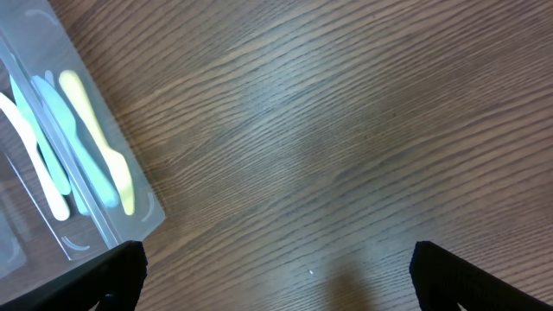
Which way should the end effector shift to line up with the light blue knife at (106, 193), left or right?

left

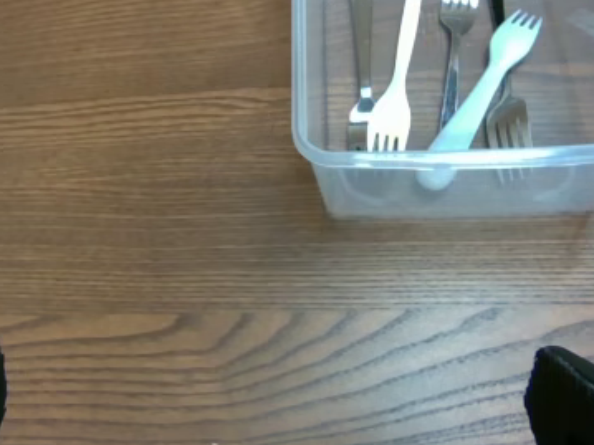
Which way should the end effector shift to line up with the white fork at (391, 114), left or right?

right

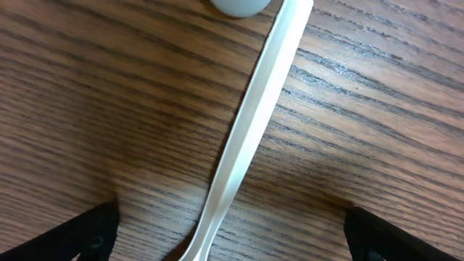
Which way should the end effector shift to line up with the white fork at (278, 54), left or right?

right

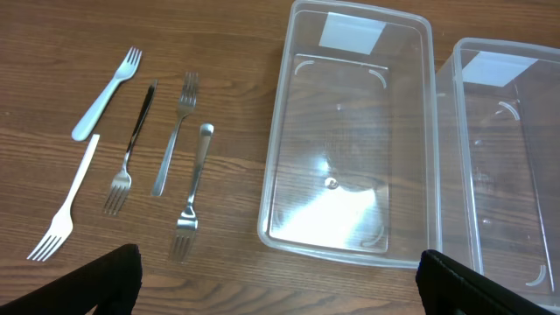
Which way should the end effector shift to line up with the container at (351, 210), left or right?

right

